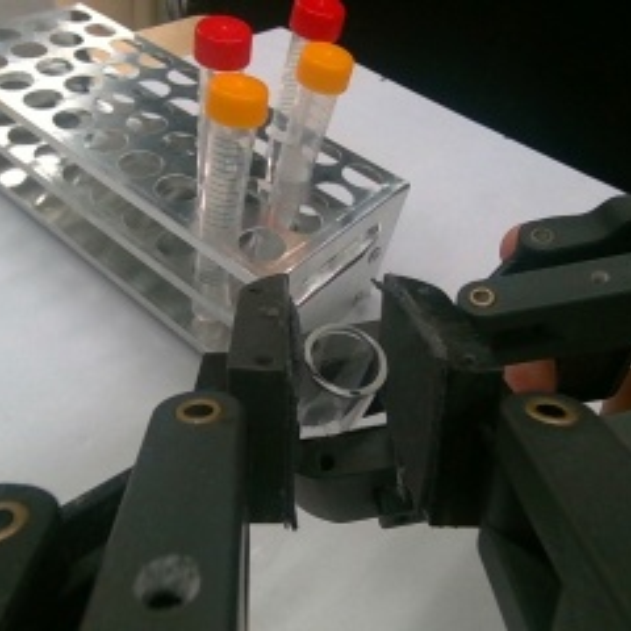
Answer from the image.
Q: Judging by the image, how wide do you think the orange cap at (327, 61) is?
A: 0.018 m
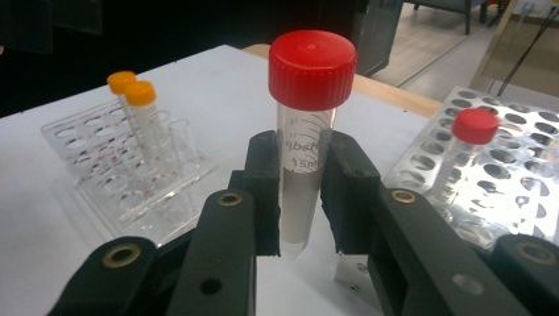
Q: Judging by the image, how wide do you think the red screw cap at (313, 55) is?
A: 0.018 m
